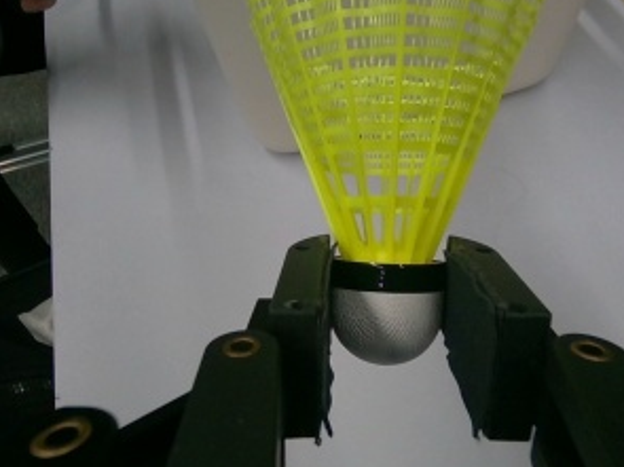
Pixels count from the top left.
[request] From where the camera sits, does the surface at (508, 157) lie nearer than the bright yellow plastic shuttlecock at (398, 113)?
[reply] No.
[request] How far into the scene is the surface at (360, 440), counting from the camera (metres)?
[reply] 0.249 m.
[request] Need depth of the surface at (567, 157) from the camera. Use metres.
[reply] 0.322 m.
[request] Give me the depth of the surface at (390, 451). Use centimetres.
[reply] 24.4 cm.
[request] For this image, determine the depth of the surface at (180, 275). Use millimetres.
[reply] 315 mm.
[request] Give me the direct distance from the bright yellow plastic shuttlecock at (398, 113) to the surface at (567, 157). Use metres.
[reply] 0.304 m.
